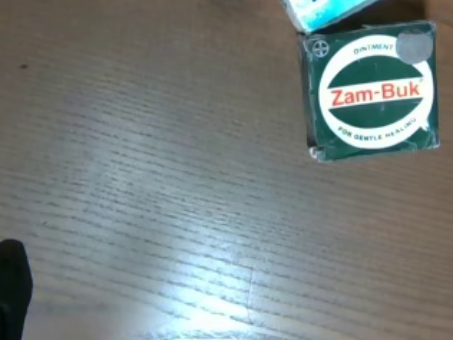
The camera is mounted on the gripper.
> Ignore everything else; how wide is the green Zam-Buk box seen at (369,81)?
It measures about 6.3 centimeters.
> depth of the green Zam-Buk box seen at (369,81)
It's 22.3 centimeters away.
